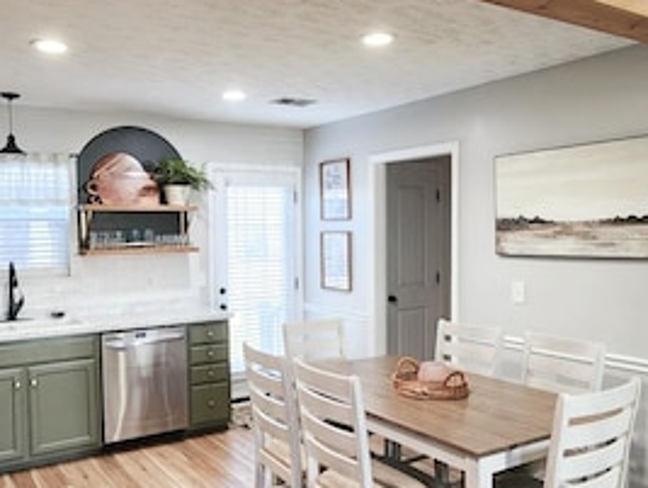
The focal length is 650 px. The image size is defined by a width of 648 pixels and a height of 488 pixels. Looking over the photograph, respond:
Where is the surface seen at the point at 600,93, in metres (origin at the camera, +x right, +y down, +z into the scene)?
(1.42, -0.77, 3.43)

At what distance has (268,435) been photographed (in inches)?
122

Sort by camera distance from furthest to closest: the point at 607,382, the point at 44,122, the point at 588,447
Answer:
the point at 44,122 > the point at 607,382 > the point at 588,447

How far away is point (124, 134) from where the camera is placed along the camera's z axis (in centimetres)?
488

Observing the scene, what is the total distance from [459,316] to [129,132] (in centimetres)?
278

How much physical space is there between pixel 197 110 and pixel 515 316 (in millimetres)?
2661

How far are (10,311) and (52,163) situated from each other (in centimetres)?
108

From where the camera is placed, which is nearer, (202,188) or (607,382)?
(607,382)

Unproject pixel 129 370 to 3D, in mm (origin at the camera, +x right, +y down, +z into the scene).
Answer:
(-1300, 845, 4252)

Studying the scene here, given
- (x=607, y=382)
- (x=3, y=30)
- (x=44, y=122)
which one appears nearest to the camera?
(x=3, y=30)

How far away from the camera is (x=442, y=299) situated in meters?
5.69

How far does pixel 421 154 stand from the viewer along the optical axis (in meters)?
4.55

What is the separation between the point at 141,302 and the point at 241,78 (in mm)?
2077

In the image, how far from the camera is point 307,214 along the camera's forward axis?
19.0 ft

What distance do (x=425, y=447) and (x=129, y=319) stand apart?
284 cm

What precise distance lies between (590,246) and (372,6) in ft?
5.73

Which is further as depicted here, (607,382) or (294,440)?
(607,382)

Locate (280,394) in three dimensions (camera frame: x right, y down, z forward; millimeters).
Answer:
(-200, 668, 2846)

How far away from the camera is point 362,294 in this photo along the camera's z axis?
5163 mm

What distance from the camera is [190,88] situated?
403 centimetres

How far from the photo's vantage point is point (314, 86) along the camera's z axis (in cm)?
405

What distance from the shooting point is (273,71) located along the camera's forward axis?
3638mm
